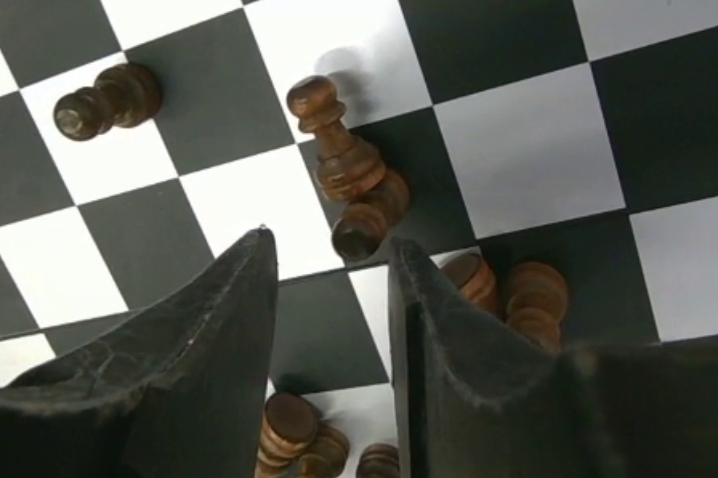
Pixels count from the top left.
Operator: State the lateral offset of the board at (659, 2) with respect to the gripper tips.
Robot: 2.7 inches right
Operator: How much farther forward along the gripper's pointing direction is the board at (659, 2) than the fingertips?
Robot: 1.4 inches
